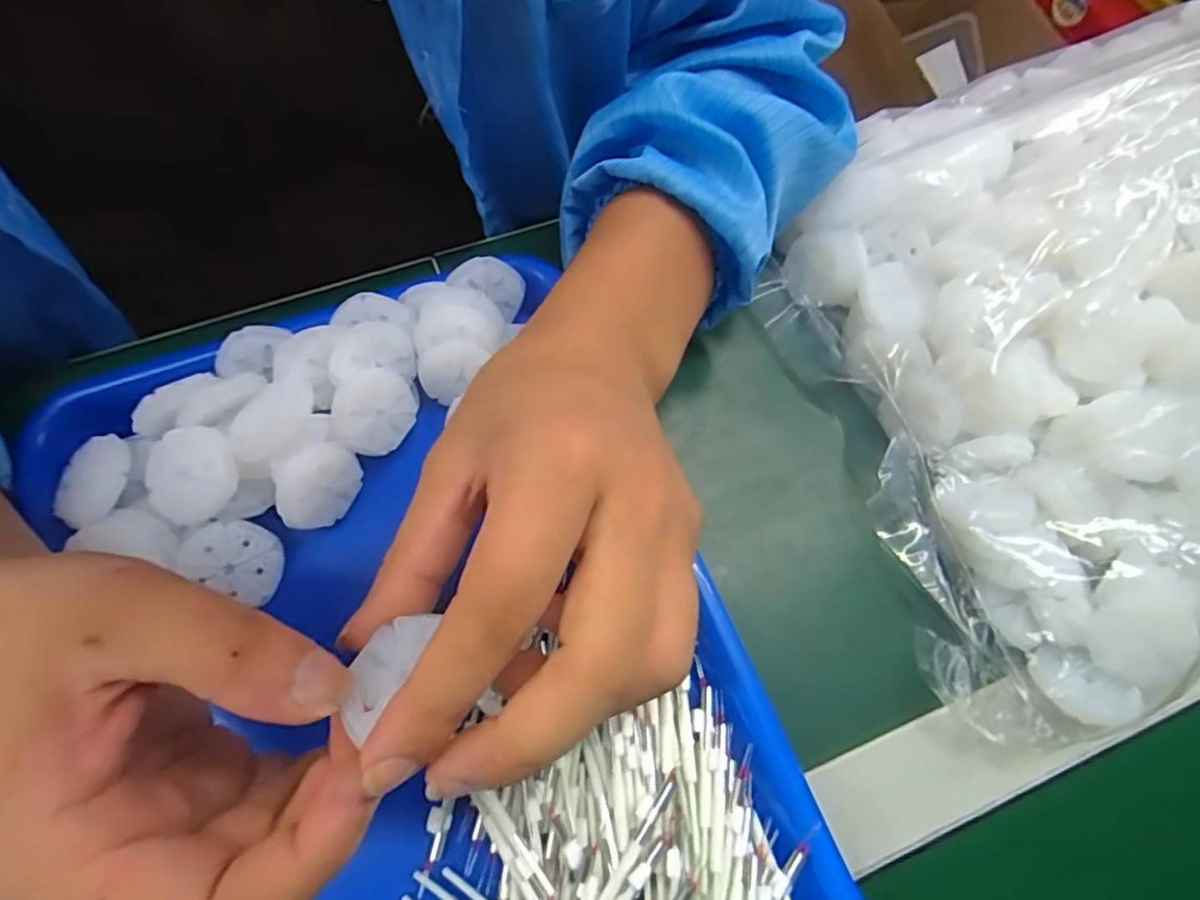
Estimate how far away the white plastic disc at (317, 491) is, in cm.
25.7
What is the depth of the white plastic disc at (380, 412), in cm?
26.7
